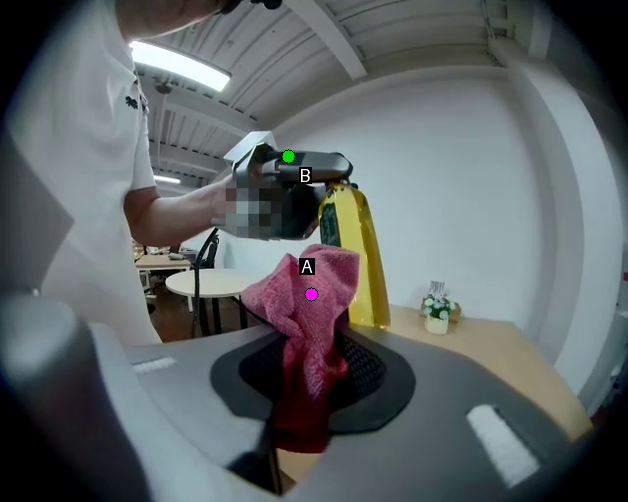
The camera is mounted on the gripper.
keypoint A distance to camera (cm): 8.4
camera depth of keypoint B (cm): 15.3
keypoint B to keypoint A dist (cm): 15.2
